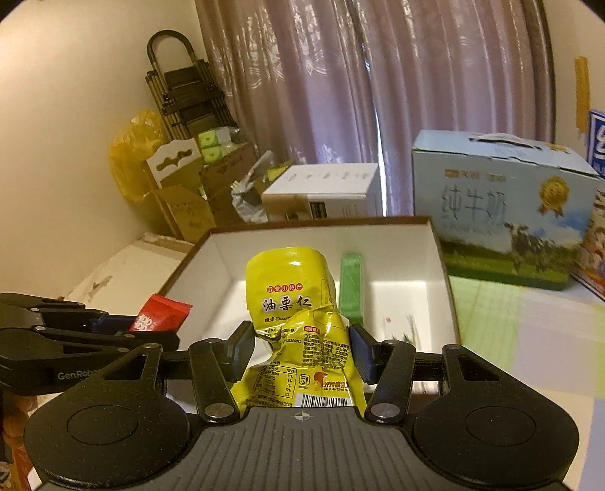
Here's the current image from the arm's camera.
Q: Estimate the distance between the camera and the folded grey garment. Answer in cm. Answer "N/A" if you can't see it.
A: N/A
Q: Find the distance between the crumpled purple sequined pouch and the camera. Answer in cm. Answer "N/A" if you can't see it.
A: N/A
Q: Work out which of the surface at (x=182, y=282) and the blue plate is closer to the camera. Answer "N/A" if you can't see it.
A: N/A
